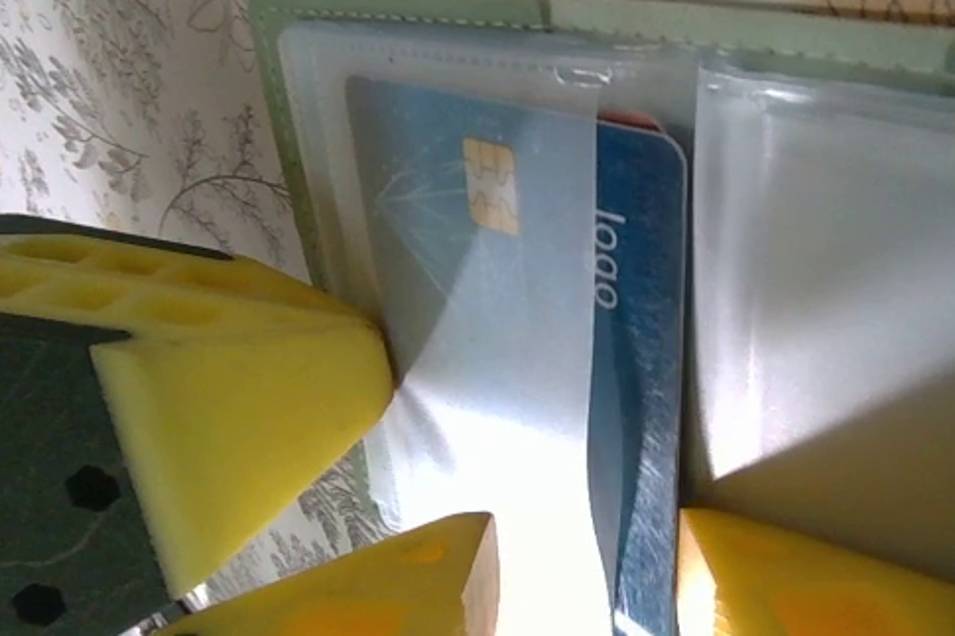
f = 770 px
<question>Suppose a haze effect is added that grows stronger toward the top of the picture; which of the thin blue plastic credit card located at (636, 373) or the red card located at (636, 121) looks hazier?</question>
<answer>The red card.</answer>
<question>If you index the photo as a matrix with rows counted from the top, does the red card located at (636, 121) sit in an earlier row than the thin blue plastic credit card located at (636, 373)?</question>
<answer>Yes.</answer>
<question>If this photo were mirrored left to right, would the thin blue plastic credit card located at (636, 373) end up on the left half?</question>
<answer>Yes.</answer>
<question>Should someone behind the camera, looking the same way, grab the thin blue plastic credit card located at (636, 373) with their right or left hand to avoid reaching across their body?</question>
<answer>Right.</answer>
